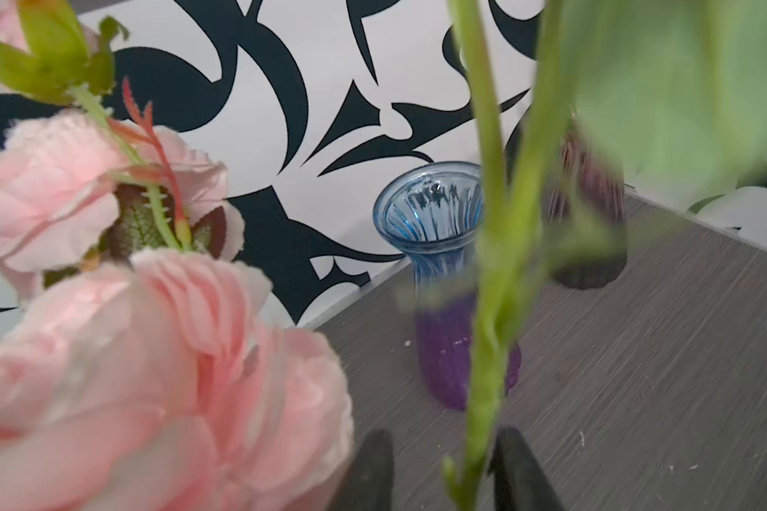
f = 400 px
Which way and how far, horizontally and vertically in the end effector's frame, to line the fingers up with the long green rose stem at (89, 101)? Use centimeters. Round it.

Left 10 centimeters; up 7 centimeters.

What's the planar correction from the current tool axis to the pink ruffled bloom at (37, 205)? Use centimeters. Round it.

Left 12 centimeters; up 4 centimeters.

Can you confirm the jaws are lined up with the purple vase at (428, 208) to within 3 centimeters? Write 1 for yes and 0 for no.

0

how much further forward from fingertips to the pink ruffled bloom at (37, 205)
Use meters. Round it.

About 0.05 meters.

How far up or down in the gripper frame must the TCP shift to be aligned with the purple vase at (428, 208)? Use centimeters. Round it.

Down 5 centimeters.

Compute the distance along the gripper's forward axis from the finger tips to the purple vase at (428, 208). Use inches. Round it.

About 10 inches.

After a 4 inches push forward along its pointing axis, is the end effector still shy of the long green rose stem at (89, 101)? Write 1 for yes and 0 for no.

0

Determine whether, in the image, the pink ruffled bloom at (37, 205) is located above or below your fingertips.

Above.

